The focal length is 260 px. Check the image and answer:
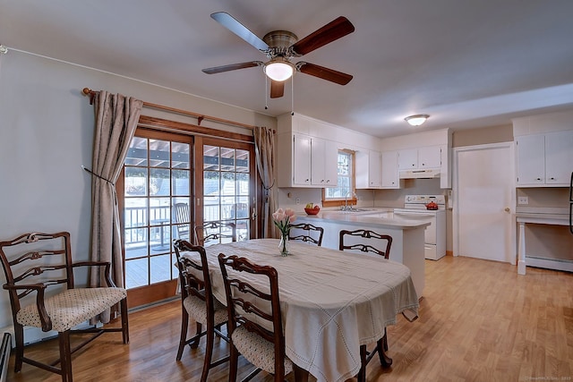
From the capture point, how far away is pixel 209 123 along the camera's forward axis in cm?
348

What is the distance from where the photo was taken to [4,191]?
2186 mm

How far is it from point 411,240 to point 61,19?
3.63 m

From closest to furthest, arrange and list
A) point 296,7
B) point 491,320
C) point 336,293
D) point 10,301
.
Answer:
1. point 336,293
2. point 296,7
3. point 10,301
4. point 491,320

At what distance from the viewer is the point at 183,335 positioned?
2.04 metres

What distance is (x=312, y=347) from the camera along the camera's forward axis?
1188 millimetres

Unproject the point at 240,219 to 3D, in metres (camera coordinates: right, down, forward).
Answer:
(-0.68, 0.42, 3.85)

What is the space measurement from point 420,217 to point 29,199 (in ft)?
17.8

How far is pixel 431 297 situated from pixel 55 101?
451cm

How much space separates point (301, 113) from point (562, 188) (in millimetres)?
4398

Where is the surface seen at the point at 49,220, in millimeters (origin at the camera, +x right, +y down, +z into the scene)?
(-2159, 269, 2381)

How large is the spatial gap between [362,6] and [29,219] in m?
3.16

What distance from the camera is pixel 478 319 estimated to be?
8.63 feet

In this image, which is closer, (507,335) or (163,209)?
(507,335)

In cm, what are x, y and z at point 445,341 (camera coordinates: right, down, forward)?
(137, 130, 226)

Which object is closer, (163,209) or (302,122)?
(163,209)

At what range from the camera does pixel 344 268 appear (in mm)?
1782

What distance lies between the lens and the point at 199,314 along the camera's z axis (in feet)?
6.19

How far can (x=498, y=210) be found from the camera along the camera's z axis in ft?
15.6

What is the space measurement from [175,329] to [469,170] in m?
5.51

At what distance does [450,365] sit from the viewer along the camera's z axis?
1.94 metres

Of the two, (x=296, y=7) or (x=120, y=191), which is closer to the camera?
(x=296, y=7)

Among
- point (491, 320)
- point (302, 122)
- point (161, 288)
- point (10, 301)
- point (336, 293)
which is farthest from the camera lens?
point (302, 122)
